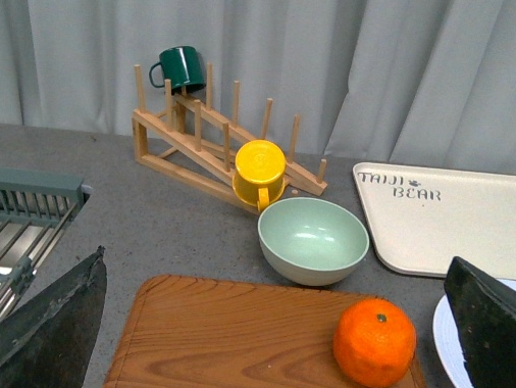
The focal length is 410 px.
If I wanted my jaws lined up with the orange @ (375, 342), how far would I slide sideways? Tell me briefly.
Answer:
Looks like 11.4 cm right.
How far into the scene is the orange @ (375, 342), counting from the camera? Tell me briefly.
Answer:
Close to 35.8 cm.
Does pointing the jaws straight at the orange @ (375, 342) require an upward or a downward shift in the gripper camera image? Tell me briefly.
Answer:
Shift down.
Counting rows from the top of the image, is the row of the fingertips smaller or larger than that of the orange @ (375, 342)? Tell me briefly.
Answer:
The row number is smaller for the fingertips.
